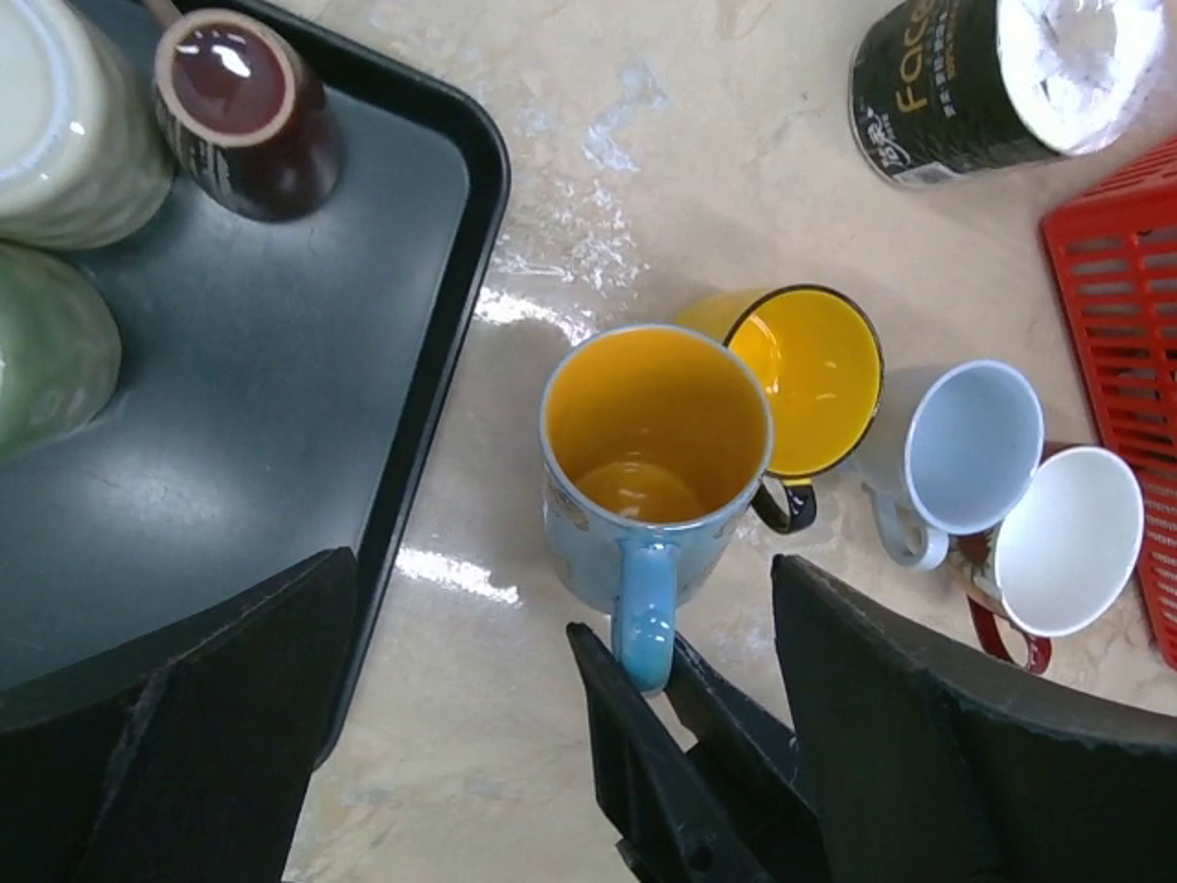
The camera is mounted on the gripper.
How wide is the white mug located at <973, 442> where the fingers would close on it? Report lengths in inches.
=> about 3.6 inches
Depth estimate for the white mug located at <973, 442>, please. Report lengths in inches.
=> about 15.2 inches
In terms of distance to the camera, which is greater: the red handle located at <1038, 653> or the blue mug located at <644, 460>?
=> the red handle
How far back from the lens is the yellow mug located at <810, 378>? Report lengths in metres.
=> about 0.372 metres
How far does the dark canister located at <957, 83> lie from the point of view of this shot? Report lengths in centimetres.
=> about 32.7 centimetres
